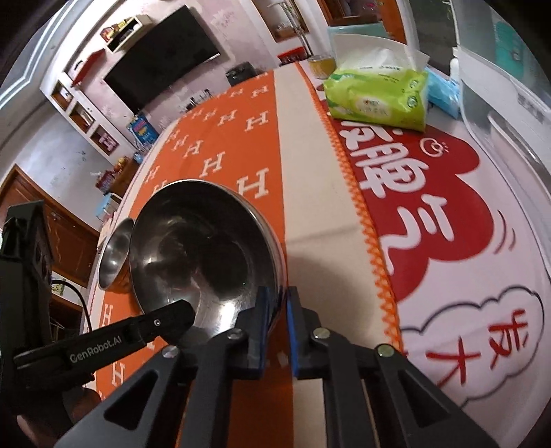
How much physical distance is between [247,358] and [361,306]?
0.322 ft

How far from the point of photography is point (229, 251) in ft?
0.538

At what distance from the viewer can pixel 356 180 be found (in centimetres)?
19.1

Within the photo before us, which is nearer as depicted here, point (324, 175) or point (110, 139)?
point (324, 175)

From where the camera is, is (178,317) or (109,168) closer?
(178,317)

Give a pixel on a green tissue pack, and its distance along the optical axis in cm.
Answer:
[375,97], 18.2 cm

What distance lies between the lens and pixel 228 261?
0.538ft

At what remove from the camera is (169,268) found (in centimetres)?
15.7

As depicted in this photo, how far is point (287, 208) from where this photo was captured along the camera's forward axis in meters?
0.208

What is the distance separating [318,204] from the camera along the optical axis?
7.67 inches

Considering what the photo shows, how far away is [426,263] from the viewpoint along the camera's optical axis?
0.426 ft

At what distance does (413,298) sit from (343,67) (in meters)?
0.285

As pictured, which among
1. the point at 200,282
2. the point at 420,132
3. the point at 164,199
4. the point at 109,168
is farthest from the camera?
the point at 109,168

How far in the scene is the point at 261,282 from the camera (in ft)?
0.482

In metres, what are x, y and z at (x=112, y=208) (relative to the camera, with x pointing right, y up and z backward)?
(-1.808, 0.317, -1.787)

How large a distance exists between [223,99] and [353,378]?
2.165 feet

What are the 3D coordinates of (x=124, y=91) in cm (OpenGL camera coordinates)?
(-149.2, 143.0, -127.8)

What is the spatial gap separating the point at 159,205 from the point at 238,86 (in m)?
0.607
